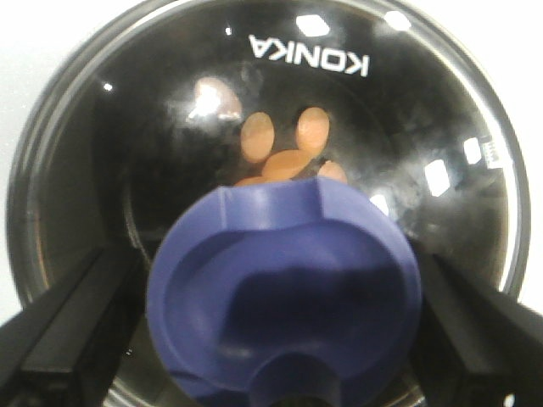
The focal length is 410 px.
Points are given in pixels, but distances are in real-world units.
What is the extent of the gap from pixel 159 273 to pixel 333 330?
38 mm

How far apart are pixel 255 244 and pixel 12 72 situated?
20.9 cm

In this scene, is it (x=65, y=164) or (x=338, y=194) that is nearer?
(x=338, y=194)

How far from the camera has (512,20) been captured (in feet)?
0.75

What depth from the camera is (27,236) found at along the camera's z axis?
13.9cm

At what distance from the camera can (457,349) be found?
0.249ft

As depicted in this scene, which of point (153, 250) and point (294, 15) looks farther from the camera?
point (153, 250)

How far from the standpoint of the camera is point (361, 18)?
14.1 cm

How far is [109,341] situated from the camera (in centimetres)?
8.2

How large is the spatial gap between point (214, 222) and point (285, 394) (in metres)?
0.04

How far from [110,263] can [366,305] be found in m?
0.06

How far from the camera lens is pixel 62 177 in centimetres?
14.6

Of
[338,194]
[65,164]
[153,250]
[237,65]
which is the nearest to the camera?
[338,194]

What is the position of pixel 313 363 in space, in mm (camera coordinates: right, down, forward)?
(8, 36, 83)

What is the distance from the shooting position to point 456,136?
0.496ft

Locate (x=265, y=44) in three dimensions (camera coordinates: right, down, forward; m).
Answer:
(-0.002, -0.055, 0.163)

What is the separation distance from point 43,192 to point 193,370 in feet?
0.30

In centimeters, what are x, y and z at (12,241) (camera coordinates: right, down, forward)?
(-8.5, 1.9, 13.7)

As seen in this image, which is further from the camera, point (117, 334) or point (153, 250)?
point (153, 250)

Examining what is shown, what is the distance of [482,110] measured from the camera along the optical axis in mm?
136

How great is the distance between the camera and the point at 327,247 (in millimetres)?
82

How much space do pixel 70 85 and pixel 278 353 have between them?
104 millimetres

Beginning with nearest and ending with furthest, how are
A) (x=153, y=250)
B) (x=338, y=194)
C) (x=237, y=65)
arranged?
(x=338, y=194) → (x=237, y=65) → (x=153, y=250)
